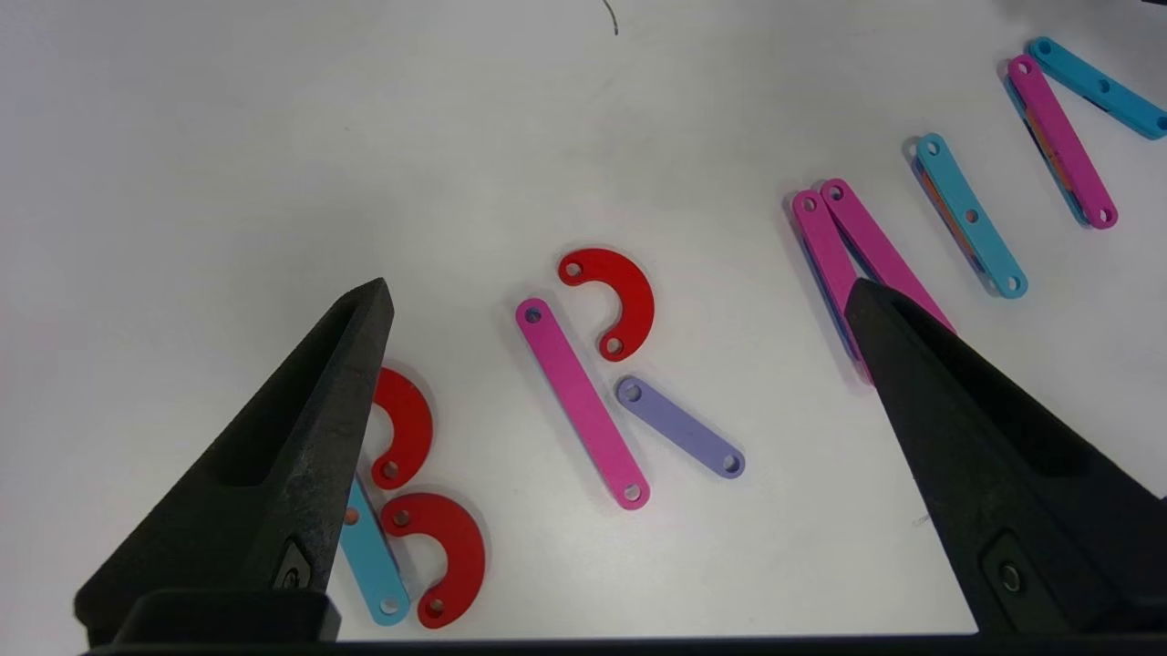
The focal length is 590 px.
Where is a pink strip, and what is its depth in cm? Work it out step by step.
Position in the image: (536, 322)
Endpoints: (524, 302), (640, 507)
Apparent span = sqrt((640 - 524)**2 + (507 - 302)**2) = 236 px
True span ~ 13.2 cm
Distance = focal length * true span / apparent span = 590 * 13.2 / 236 = 33.0 cm
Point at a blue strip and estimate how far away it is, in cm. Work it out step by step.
Position in the image: (970, 217)
Endpoints: (922, 137), (1017, 297)
Apparent span = sqrt((1017 - 922)**2 + (297 - 137)**2) = 186 px
True span ~ 11.9 cm
Distance = focal length * true span / apparent span = 590 * 11.9 / 186 = 37.7 cm
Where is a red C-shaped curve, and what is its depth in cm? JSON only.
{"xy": [589, 265], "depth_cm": 34.9}
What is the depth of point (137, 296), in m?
0.320
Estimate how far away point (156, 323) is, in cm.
31.9
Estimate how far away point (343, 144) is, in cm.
34.4
